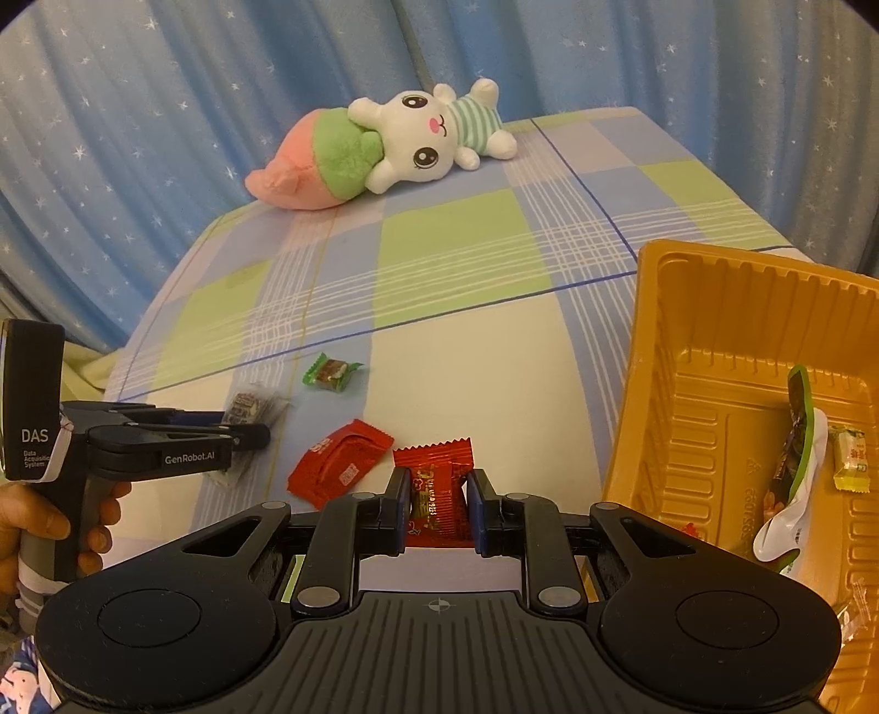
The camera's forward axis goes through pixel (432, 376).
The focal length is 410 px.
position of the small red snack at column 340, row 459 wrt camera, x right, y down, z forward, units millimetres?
(-58, 48, 241)

